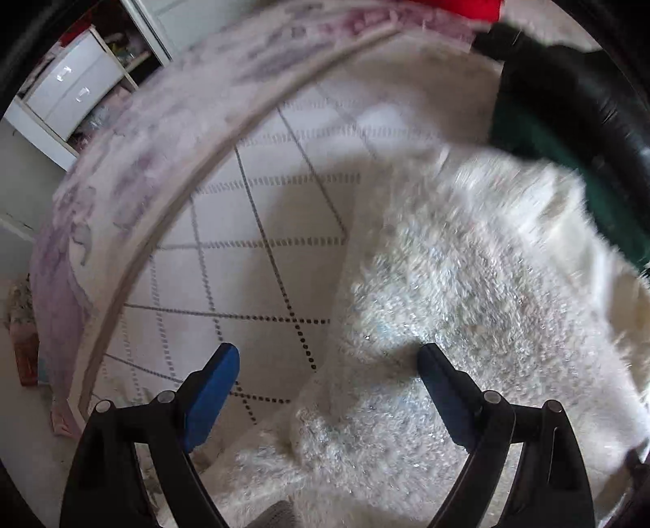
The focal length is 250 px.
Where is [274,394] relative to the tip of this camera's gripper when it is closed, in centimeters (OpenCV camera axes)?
(-3.3, 4.5, 2.3)

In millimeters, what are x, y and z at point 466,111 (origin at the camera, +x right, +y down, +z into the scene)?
(162, -187, 205)

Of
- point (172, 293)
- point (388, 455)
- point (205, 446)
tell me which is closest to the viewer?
point (388, 455)

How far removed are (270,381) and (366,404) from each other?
73 mm

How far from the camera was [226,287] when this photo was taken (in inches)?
7.07

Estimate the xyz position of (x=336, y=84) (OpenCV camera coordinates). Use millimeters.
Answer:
(16, -231, 237)

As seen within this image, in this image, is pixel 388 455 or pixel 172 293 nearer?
pixel 388 455

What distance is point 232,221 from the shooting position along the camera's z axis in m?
0.20

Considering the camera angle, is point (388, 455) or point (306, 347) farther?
point (306, 347)

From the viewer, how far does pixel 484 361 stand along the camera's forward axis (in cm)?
10.8

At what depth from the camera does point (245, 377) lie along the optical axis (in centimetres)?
15.9

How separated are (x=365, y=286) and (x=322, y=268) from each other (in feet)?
0.18

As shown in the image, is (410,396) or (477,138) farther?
(477,138)

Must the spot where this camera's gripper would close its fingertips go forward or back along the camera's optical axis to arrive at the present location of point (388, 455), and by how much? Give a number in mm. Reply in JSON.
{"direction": "back", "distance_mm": 25}

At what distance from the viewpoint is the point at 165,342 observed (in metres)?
0.17

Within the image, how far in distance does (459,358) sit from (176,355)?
0.20m

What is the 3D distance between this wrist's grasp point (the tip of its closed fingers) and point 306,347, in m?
0.03

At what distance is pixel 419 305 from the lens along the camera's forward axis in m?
0.12

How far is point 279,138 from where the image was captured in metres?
0.22

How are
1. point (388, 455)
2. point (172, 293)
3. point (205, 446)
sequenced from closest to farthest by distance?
point (388, 455) → point (205, 446) → point (172, 293)

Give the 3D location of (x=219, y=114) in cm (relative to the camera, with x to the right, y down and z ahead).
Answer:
(-13.3, -20.7, 25.2)

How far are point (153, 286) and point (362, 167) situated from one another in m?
0.21

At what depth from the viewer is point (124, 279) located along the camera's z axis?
0.20m

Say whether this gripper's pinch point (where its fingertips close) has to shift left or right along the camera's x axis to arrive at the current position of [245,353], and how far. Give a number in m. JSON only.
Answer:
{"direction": "left", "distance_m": 0.054}

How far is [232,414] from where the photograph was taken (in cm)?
15.2

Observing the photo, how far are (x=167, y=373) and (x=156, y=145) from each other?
0.30 metres

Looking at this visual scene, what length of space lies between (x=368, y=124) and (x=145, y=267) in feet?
0.84
